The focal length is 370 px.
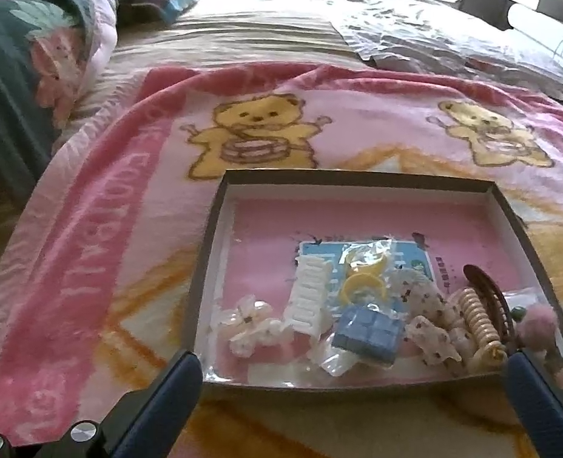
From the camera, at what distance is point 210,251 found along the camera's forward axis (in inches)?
12.75

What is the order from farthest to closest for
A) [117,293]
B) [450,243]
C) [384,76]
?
[384,76], [450,243], [117,293]

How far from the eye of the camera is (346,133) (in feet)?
1.66

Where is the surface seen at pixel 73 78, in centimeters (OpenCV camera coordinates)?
(-29.4, -20.5, 42.8)

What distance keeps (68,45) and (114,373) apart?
16.89 inches

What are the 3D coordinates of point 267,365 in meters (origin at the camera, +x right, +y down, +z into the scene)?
(-0.013, 0.101, 0.267)

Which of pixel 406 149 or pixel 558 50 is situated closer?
pixel 406 149

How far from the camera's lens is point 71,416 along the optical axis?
235 millimetres

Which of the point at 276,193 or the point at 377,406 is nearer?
the point at 377,406

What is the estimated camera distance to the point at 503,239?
348 mm

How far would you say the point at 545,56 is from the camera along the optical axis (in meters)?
0.99

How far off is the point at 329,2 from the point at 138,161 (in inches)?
46.01

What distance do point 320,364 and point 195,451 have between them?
11.1cm

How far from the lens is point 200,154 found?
470mm

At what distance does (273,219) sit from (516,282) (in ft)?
0.83

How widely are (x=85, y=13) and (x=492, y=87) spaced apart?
75.3 cm

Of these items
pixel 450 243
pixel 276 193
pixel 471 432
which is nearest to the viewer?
pixel 471 432

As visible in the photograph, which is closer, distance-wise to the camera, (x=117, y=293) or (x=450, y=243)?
(x=117, y=293)

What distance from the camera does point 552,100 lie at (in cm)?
66.3

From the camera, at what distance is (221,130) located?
513 millimetres

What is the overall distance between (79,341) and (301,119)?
41.1cm

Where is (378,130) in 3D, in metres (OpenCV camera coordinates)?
(0.137, -0.143, 0.515)

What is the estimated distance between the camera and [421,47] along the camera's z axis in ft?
2.58
